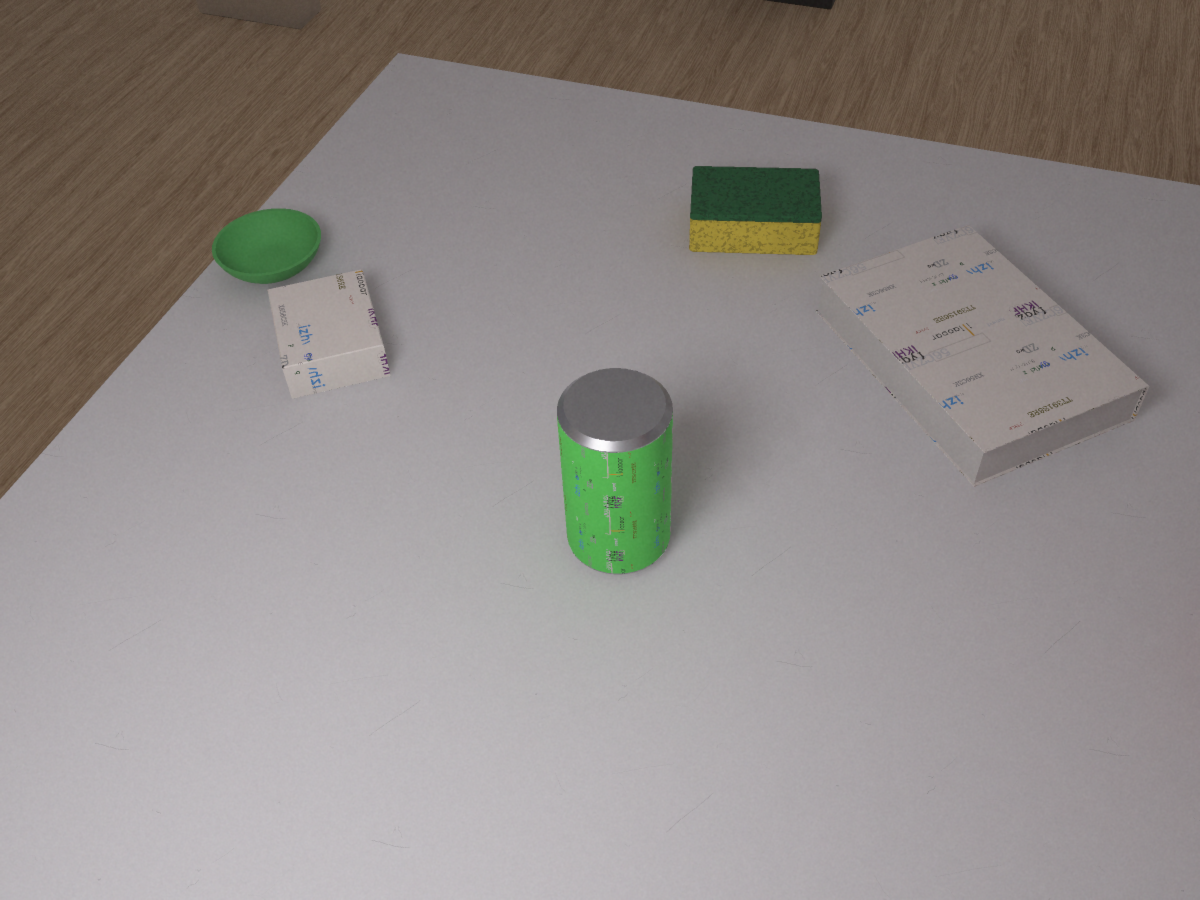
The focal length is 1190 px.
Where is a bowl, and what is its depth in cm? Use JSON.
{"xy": [267, 245], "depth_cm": 96.9}
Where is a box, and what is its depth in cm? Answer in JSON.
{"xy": [327, 334], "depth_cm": 85.3}
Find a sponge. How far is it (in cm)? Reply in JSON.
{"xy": [755, 210], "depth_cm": 92.4}
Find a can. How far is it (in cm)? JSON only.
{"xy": [616, 468], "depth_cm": 66.3}
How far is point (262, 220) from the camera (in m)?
0.97
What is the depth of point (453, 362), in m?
0.88
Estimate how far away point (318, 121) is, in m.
2.26
